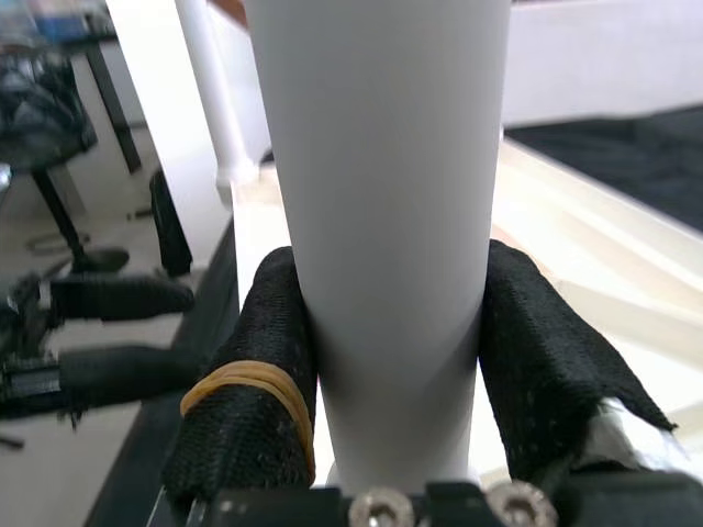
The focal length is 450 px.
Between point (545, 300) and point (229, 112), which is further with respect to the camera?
point (229, 112)

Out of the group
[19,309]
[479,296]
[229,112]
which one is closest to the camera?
[479,296]

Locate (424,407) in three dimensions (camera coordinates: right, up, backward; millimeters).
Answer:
(13, -27, -81)

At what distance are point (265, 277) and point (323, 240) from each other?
0.021 meters

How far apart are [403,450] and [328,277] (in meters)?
0.042

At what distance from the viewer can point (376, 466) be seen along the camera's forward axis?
91 millimetres

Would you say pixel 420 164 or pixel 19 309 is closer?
pixel 420 164

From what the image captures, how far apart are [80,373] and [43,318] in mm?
70

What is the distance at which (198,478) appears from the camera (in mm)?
62

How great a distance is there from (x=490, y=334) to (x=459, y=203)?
2.6 centimetres

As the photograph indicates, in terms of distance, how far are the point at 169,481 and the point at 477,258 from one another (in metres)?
0.056

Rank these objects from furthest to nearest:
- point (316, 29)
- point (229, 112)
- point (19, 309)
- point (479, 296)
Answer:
point (229, 112), point (19, 309), point (479, 296), point (316, 29)

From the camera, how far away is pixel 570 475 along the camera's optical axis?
64mm

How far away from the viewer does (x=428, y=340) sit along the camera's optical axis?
0.072 m

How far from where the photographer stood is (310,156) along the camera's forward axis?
2.41 inches

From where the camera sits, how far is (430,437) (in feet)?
0.282

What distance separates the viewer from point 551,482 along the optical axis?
64mm

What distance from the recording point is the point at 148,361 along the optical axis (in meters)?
0.208

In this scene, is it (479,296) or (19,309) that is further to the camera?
(19,309)

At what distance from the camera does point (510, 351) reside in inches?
2.69

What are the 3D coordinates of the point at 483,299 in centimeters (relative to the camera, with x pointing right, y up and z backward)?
(2.3, -0.7, -7.9)

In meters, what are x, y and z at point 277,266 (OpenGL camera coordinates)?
(-0.015, -0.001, -0.084)
